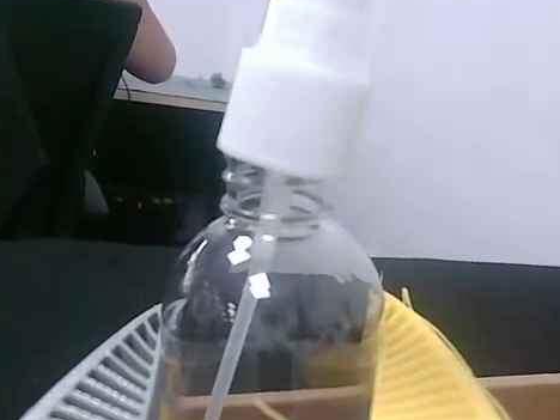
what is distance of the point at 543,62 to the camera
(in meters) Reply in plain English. Approximately 0.968 meters.
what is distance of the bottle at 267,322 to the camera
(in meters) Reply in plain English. Approximately 0.092 meters.
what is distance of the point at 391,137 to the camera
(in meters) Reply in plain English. Approximately 1.342 meters.
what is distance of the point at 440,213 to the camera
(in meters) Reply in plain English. Approximately 1.171 meters.
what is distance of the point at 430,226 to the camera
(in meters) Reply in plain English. Approximately 1.196 meters.
